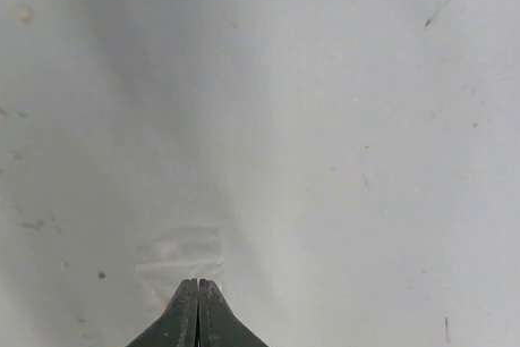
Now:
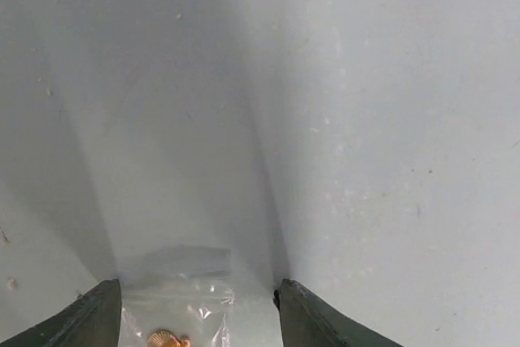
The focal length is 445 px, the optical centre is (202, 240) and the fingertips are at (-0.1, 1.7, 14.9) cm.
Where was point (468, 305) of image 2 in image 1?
[432, 263]
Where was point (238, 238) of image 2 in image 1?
[223, 217]
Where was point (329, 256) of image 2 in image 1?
[296, 227]
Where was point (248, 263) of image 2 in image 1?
[234, 238]
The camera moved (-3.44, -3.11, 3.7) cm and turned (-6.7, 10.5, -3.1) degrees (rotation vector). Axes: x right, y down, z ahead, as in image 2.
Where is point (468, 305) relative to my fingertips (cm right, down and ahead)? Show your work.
In image 1: (432, 263)
Lens distortion: small
Without the rotation = (432, 263) rotated by (6.7, -10.5, 3.1) degrees = (336, 220)
Shift in x = 336 - 468 = -132 px
Pixels from centre = 336 - 202 = 134 px
Depth = (focal length · move right - pixels from centre · move ahead) / shift = (445 · (-3.44) - 134 · 3.7) / (-132) = (-1530.8 - 495.8) / (-132) = -2026.6 / (-132) = 15.4 cm
Right of the camera = (x - centre x) · depth / focal length = (468 - 202) · 15.4 / 445 = 9.2 cm
Down from the camera = (y - centre y) · depth / focal length = (305 - 240) · 15.4 / 445 = 2.2 cm
Offset = (right, down, depth) - fingertips = (9.2, 2.2, 15.4) - (-0.1, 1.7, 14.9) = (9.3, 0.5, 0.5) cm
Would closing now pinch that exact spot? no
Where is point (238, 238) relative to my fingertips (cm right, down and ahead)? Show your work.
In image 1: (223, 217)
Lens distortion: small
Without the rotation = (223, 217) rotated by (6.7, -10.5, 3.1) degrees = (143, 163)
Shift in x = 143 - 238 = -95 px
Pixels from centre = 143 - 202 = -59 px
Depth = (focal length · move right - pixels from centre · move ahead) / shift = (445 · (-3.44) - (-59) · 3.7) / (-95) = (-1530.8 - (-218.3)) / (-95) = -1312.5 / (-95) = 13.8 cm
Right of the camera = (x - centre x) · depth / focal length = (238 - 202) · 13.8 / 445 = 1.1 cm
Down from the camera = (y - centre y) · depth / focal length = (238 - 240) · 13.8 / 445 = -0.1 cm
Offset = (right, down, depth) - fingertips = (1.1, -0.1, 13.8) - (-0.1, 1.7, 14.9) = (1.2, -1.8, -1.1) cm
Would closing now pinch that exact spot? no
